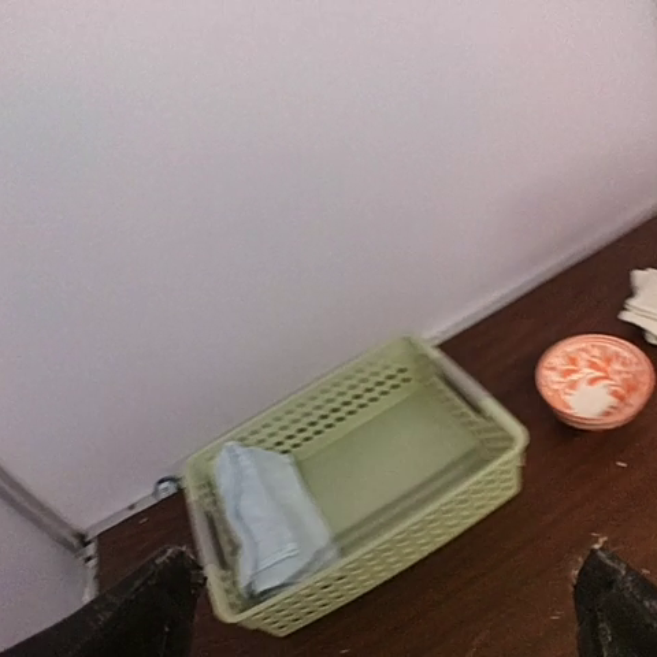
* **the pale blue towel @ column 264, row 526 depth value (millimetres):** 389
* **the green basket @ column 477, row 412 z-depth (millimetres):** 430
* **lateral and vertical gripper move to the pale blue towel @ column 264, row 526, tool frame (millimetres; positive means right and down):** (-107, 226)
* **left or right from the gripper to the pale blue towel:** left
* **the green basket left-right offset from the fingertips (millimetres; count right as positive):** 90
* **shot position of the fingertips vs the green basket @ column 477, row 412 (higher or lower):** lower
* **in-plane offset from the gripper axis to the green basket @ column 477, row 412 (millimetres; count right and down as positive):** (90, 151)
